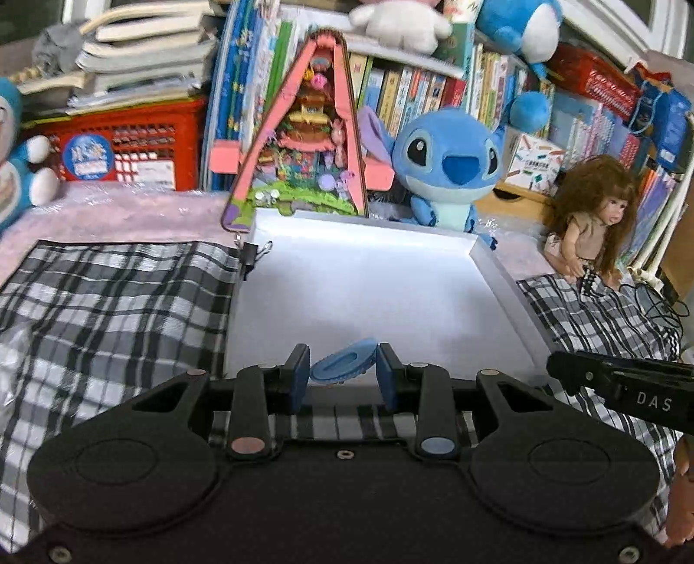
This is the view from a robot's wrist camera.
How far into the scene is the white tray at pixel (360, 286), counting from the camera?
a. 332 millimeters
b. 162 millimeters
a
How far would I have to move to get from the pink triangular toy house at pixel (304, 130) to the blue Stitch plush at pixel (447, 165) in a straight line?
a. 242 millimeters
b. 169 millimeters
b
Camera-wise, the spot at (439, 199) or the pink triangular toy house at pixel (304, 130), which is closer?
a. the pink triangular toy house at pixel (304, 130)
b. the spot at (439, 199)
a
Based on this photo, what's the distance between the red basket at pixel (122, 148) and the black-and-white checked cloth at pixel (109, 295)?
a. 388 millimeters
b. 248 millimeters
b
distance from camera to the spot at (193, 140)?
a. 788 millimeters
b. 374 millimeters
b
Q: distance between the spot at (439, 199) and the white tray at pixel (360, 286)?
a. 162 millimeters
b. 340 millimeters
a
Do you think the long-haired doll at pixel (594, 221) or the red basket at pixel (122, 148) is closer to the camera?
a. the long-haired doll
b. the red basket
b
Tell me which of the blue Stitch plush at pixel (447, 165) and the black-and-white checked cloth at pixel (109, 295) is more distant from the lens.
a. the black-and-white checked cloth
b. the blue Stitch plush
b
